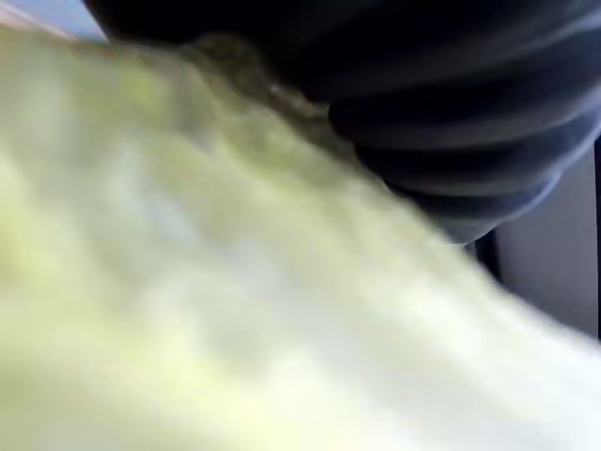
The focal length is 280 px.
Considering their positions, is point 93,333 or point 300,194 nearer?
point 93,333

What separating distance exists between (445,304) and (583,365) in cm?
4.0

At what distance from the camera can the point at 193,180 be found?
0.056 m

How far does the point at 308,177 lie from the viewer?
2.50 inches

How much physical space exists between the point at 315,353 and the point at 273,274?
16 mm

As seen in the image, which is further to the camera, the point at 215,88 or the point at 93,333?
the point at 215,88

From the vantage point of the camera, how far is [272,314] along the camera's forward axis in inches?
2.01

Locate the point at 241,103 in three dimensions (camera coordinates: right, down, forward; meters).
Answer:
(-0.015, -0.029, 0.064)

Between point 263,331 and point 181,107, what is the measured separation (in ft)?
0.161

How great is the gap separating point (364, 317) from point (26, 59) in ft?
0.263

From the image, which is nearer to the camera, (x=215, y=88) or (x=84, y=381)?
(x=84, y=381)

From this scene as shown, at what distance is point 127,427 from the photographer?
3.7 cm

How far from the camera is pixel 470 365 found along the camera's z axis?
0.186 feet

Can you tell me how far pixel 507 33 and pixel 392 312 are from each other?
48mm

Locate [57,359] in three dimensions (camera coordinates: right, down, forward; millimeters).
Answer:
(-33, 17, 38)

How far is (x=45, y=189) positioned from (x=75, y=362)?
2.8cm

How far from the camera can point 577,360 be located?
70mm

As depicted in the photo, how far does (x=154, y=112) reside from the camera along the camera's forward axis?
0.059 metres

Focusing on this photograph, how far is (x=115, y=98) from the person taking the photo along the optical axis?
0.057 meters

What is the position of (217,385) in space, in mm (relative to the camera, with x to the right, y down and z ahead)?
(-14, 23, 44)

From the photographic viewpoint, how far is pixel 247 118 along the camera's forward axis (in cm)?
6.3
